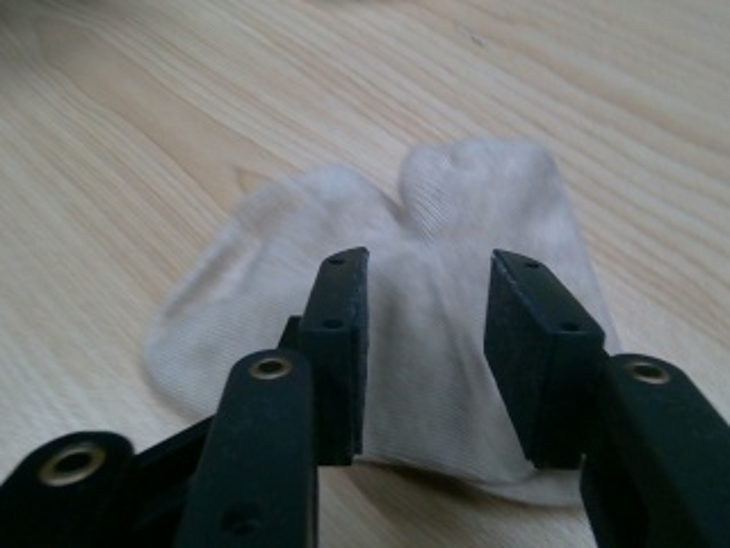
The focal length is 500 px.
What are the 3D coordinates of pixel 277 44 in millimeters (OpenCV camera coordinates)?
(-34, -90, 195)

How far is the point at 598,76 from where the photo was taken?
180 mm

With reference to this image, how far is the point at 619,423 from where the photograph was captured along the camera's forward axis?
0.194 feet

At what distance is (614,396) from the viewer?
6.2cm

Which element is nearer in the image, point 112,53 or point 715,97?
point 715,97

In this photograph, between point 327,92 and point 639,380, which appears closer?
point 639,380

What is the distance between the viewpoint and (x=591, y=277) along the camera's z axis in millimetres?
134

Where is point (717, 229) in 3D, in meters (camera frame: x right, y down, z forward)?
(0.105, -0.013, 0.142)

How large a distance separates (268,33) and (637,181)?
14.9 cm

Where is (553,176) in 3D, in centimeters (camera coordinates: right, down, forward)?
(5.9, -3.0, 15.2)

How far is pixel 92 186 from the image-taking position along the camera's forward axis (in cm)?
15.9

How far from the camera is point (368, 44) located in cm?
19.3

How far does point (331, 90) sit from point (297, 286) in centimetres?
8.8

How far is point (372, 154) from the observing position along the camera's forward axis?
0.16m

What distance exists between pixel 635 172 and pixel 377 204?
84 mm

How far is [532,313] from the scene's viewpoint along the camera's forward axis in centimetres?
7.6

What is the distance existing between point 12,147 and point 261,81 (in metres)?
0.09

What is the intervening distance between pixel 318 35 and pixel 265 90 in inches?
1.46

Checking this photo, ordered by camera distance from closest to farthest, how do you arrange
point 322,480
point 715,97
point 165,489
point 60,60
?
point 165,489 → point 322,480 → point 715,97 → point 60,60

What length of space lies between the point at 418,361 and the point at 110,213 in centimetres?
10.7

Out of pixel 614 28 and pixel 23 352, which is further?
pixel 614 28

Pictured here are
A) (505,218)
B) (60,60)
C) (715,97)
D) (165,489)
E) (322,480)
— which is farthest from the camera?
(60,60)

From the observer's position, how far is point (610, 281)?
0.13 meters
